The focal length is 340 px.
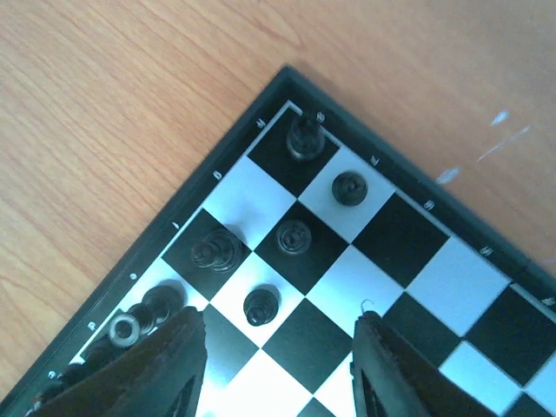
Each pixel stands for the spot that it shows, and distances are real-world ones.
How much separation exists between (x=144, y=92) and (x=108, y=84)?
0.071ft

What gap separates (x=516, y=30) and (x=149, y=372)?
0.212 meters

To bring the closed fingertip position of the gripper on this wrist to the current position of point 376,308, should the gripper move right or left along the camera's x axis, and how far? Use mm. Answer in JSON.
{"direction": "right", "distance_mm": 43}

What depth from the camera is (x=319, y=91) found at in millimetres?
160

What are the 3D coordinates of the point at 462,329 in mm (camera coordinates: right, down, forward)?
(81, 53, 148)

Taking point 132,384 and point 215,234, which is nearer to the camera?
point 132,384

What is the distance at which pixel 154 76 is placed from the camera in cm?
18.4

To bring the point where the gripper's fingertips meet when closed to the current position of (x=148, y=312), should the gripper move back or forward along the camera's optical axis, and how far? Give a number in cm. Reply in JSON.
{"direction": "forward", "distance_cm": 3.7}

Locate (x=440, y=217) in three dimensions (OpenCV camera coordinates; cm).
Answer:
(7.3, 0.4, 15.1)

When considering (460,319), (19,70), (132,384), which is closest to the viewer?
(132,384)

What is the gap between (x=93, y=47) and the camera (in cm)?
18.7

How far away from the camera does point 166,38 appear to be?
0.603 feet

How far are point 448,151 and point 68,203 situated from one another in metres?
0.202

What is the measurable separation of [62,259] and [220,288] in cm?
9.4

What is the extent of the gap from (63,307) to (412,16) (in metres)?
0.239

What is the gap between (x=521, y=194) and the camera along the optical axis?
16.4cm

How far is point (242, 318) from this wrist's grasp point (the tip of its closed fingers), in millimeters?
66

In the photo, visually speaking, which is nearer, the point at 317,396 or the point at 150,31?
the point at 317,396

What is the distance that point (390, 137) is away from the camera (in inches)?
6.72

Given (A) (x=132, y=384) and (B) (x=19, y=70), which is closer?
(A) (x=132, y=384)

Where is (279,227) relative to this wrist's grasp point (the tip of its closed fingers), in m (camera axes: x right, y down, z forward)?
(-0.001, -0.025, 0.059)

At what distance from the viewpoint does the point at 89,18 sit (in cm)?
18.8

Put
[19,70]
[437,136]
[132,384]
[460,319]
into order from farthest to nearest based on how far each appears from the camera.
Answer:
[19,70] → [437,136] → [460,319] → [132,384]

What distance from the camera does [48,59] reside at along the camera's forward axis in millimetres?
189

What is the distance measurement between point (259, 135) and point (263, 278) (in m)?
0.066

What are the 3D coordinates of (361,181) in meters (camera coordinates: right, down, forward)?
(0.036, -0.012, 0.148)

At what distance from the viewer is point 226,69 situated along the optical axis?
7.09 inches
